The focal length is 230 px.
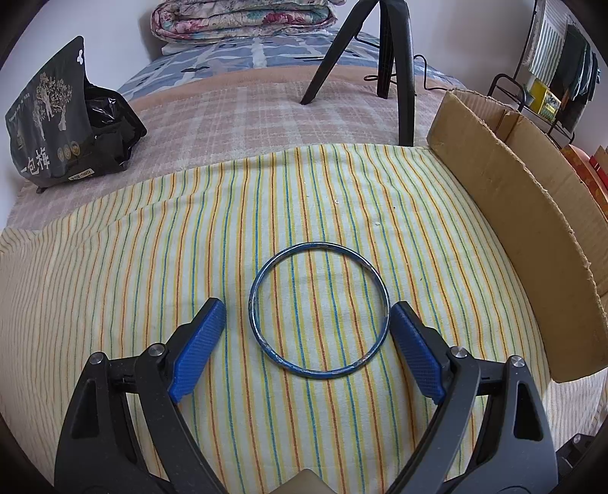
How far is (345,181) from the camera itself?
15.4 centimetres

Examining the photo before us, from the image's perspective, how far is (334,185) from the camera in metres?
0.15

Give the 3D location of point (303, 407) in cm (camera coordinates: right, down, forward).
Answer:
(-0.1, 7.4, 8.3)

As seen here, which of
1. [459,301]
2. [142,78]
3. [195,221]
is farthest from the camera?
[142,78]

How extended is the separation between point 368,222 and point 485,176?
0.10 metres

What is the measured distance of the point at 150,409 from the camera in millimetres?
40

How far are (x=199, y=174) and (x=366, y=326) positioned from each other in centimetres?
14.6

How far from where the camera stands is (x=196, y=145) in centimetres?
18.1

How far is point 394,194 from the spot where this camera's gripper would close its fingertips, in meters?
0.09

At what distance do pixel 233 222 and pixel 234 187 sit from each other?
29mm

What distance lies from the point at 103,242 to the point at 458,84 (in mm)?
770

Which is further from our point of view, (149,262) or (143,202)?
(143,202)

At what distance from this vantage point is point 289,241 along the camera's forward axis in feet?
0.42

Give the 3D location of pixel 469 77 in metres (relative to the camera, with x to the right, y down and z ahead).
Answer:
(1.319, -1.301, 1.181)

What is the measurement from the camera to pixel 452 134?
0.15 meters

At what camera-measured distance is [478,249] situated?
128mm

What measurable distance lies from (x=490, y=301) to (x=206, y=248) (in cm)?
17.6

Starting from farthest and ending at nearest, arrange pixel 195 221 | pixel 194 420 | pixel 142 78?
pixel 142 78 → pixel 195 221 → pixel 194 420

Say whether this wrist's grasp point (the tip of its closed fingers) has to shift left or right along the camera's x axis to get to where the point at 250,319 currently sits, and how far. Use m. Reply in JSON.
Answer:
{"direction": "left", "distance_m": 0.025}

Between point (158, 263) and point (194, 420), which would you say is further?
point (158, 263)

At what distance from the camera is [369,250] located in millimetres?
127

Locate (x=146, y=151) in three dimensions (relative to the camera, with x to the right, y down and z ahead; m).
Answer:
(-0.156, -0.087, 0.181)

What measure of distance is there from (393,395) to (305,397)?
41 millimetres

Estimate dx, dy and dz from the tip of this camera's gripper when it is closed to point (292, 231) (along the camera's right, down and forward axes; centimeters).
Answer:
(-0.7, -3.9, 0.1)

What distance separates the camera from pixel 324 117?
210 millimetres

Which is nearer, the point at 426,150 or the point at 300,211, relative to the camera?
the point at 300,211

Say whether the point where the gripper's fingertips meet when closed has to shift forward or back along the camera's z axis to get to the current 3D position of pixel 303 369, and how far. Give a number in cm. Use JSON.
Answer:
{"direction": "back", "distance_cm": 3.9}
